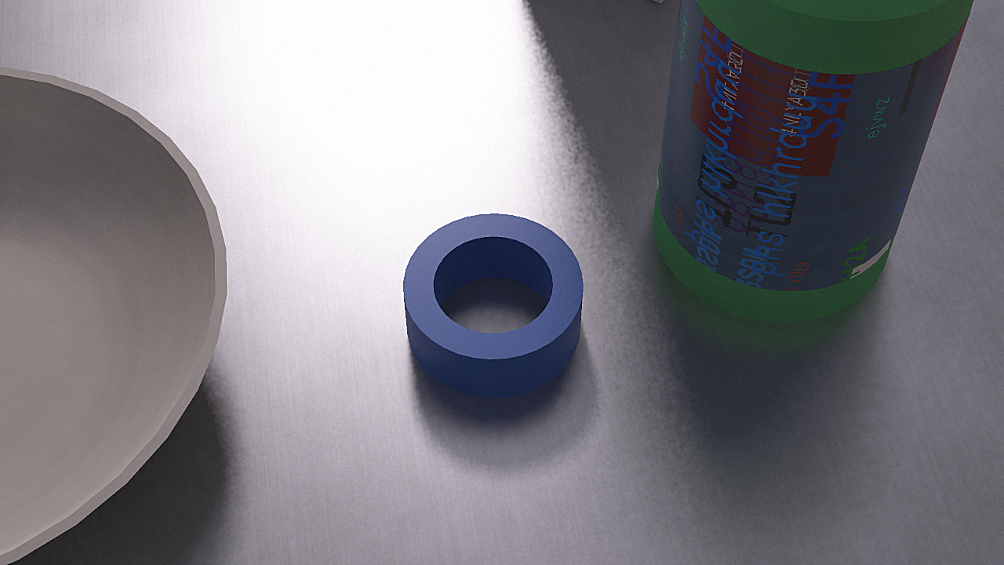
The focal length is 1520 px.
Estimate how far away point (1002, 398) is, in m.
0.406
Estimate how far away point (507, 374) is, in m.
0.398
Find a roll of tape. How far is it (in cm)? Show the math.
Position in the image: (501, 258)
Endpoints: (493, 213), (493, 397)
Span in the image = 397 − 213 = 184 px
Actual span ≈ 5.2 cm
Distance from the camera = focal length × actual span ÷ span in the image = 1520 × 5.2 ÷ 184 = 43.0 cm
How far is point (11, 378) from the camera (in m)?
0.406
